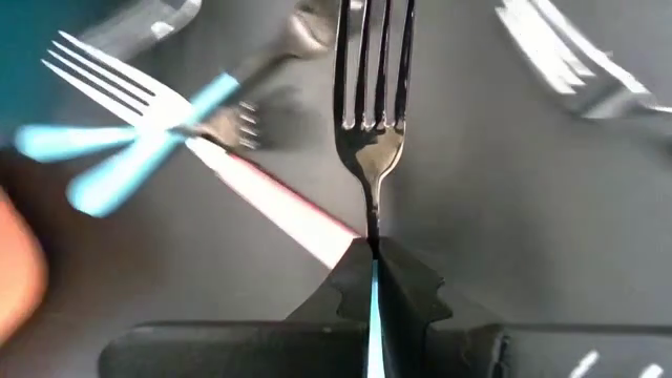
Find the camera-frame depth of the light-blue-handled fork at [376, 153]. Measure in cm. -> Roughly 10.7 centimetres from the viewpoint.
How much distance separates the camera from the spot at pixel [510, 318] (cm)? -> I'd estimate 14.0 centimetres.
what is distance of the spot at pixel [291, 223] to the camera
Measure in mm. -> Looks like 158 millimetres.
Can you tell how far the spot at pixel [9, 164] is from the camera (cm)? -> 19.7 centimetres, roughly.
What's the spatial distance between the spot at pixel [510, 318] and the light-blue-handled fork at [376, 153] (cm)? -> Around 9.4 centimetres, point to point.
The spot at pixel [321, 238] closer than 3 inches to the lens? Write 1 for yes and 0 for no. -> 0
